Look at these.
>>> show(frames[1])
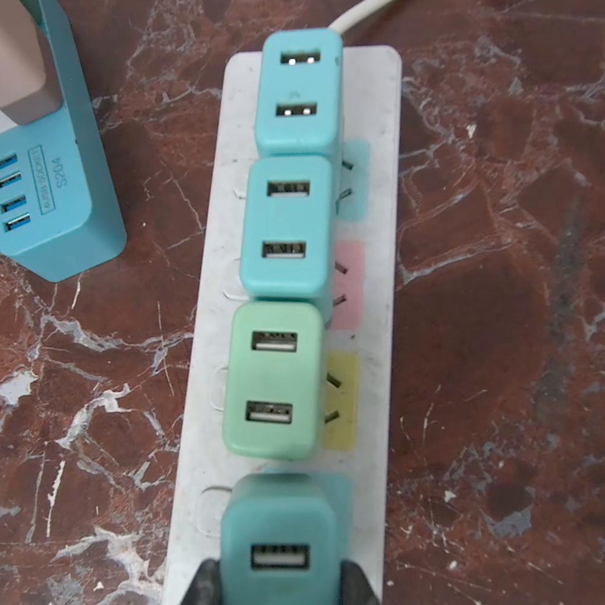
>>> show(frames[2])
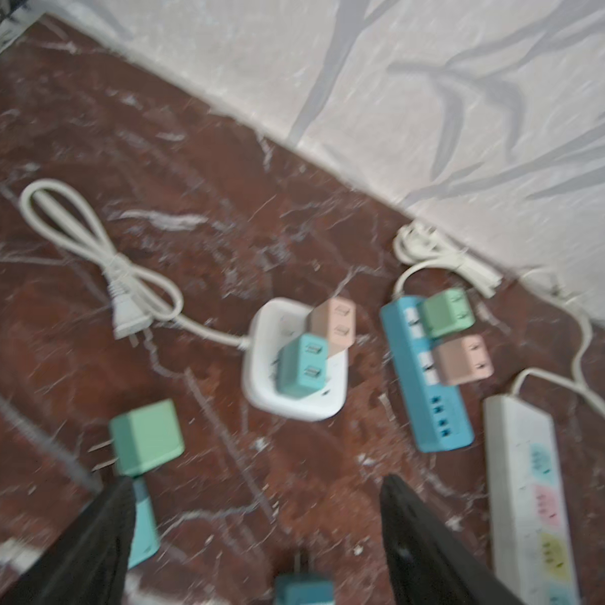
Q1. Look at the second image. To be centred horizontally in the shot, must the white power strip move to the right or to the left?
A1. Left

